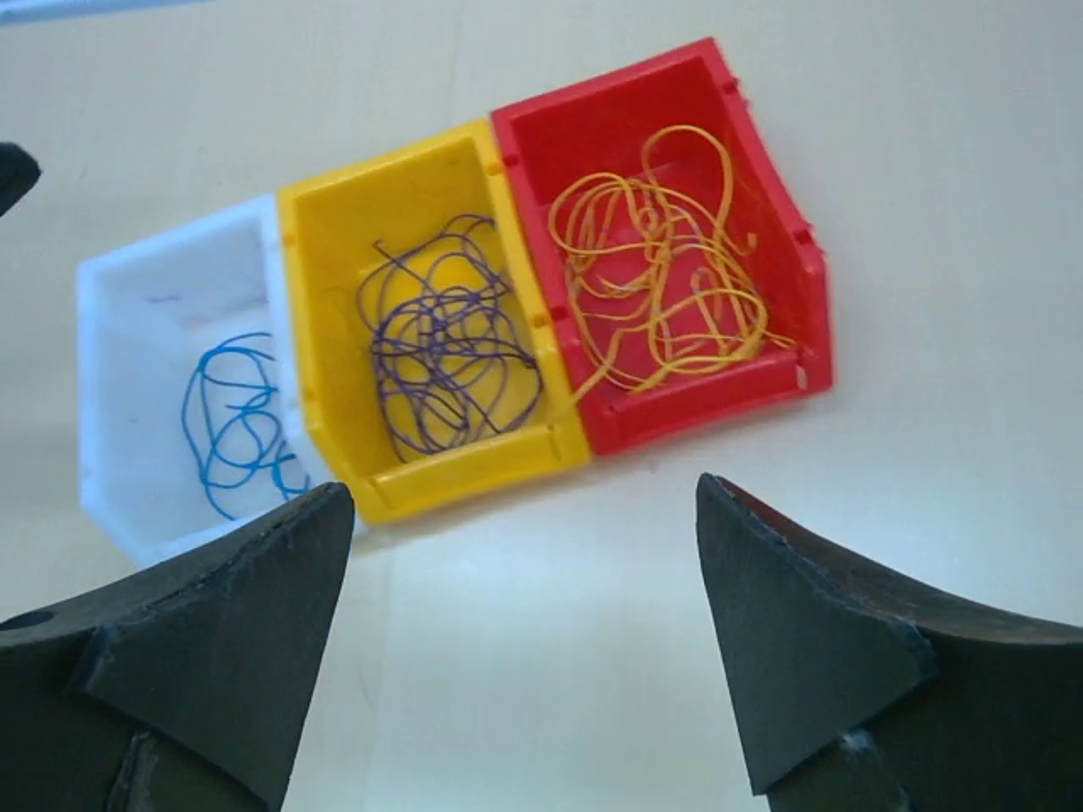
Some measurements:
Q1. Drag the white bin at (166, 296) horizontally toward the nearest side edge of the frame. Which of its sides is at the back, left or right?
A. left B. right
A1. B.

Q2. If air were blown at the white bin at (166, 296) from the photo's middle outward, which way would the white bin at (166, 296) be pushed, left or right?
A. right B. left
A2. B.

